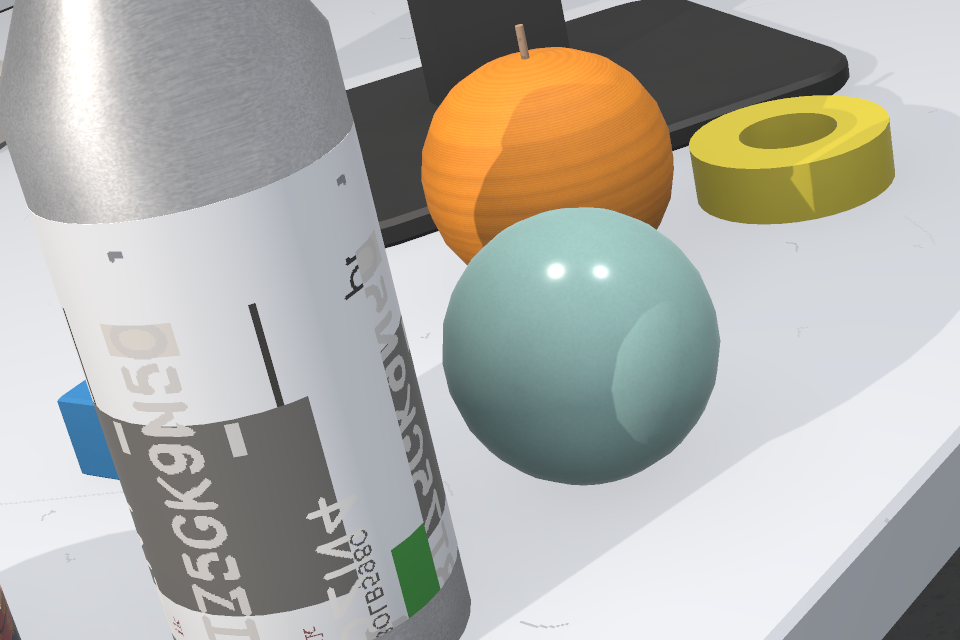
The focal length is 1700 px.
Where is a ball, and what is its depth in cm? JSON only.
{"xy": [580, 346], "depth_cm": 37.6}
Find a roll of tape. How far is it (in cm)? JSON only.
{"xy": [797, 172], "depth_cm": 52.6}
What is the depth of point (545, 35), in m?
0.678
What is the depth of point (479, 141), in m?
0.488
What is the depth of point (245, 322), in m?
0.315
